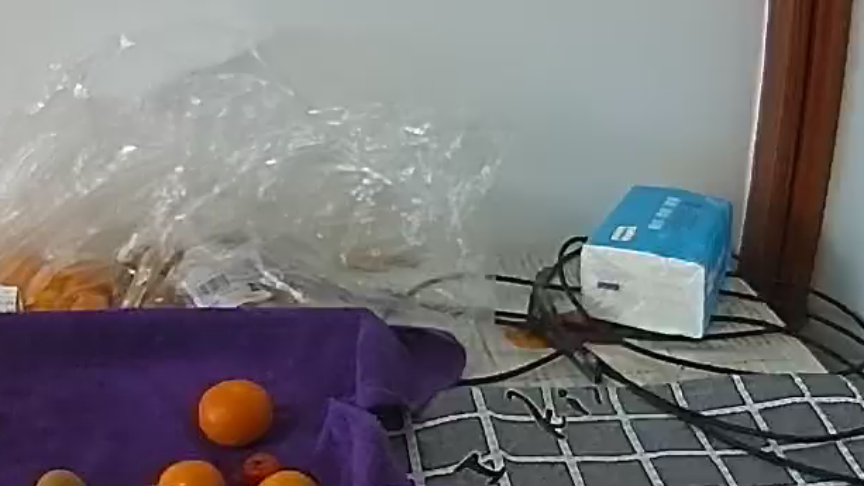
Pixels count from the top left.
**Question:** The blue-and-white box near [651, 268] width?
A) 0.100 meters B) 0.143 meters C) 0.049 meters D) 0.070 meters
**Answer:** A

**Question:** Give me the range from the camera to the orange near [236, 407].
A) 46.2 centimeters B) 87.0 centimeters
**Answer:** A

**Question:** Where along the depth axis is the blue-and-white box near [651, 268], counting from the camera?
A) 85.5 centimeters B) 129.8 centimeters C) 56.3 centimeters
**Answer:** C

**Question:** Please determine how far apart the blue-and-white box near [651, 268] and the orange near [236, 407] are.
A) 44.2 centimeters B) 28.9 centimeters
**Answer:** B

